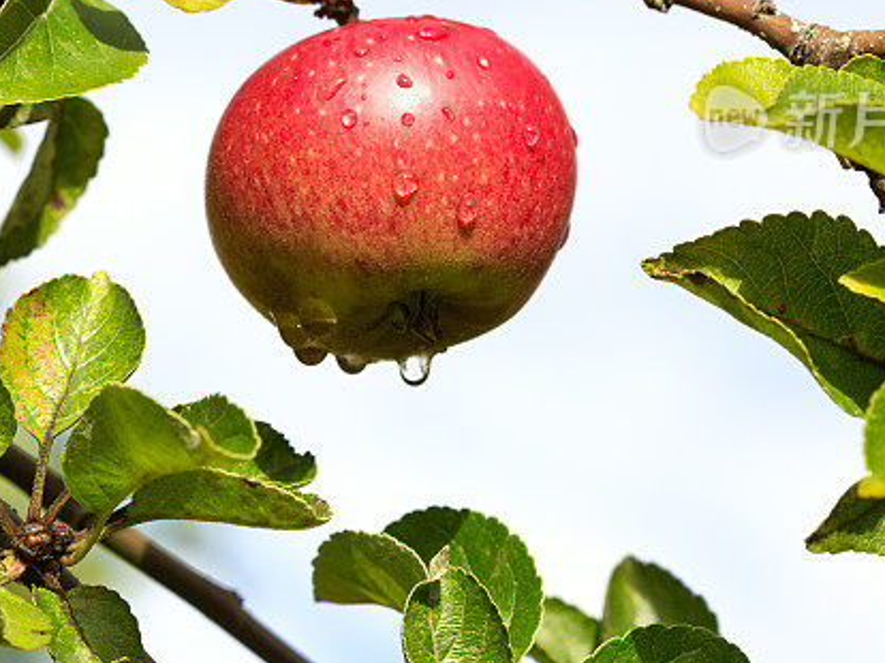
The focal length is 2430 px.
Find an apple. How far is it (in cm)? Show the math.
Position in the image: (390, 189)
Opposite edges: (223, 266), (565, 112)
Size in pixels = sqrt((565 - 223)^2 + (266 - 112)^2) = 375 px
Actual size ≈ 7.3 cm
Depth = focal length * actual size / size in pixels = 2430 * 7.3 / 375 = 47.3 cm
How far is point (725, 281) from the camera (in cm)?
42.2
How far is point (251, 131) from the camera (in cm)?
47.7
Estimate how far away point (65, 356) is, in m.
0.44
